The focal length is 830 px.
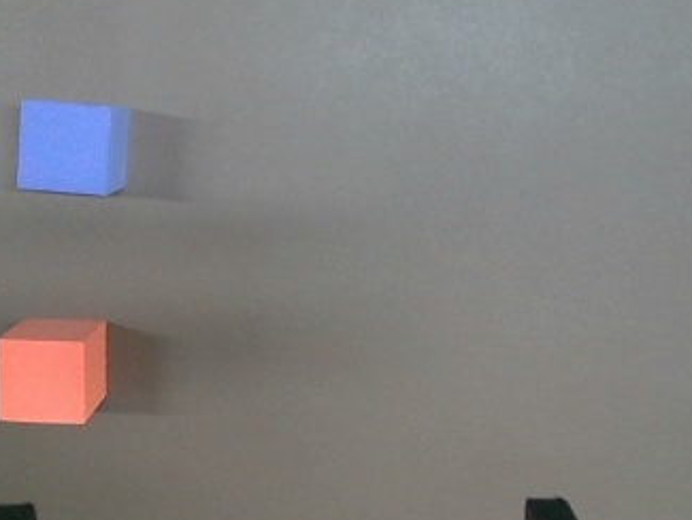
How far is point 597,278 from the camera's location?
634 mm

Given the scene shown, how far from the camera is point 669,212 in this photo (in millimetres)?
626

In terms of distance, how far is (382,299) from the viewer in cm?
63.4

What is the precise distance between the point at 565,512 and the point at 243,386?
503 mm

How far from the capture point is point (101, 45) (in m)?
0.593

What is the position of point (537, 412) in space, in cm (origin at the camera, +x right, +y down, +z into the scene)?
(15.0, 11.9, 65.5)

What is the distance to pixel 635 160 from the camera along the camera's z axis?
0.618m

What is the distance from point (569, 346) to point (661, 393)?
0.083 meters

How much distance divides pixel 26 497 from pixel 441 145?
1.403 feet

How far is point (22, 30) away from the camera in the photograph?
589 mm

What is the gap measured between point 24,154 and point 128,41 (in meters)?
0.115

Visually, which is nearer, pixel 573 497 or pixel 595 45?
pixel 595 45

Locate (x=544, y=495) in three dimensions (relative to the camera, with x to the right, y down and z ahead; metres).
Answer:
(0.158, 0.187, 0.668)

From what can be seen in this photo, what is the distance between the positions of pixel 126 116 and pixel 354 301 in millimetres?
218

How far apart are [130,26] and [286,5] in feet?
0.376

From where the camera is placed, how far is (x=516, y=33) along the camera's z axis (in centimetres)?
59.7

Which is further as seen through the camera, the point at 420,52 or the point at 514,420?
the point at 514,420

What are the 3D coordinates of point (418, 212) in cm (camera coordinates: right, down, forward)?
(5.4, -3.7, 62.2)

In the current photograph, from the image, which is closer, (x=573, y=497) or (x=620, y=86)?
(x=620, y=86)

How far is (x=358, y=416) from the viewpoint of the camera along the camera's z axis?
652 millimetres

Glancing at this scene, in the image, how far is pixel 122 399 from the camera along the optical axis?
64.6 centimetres
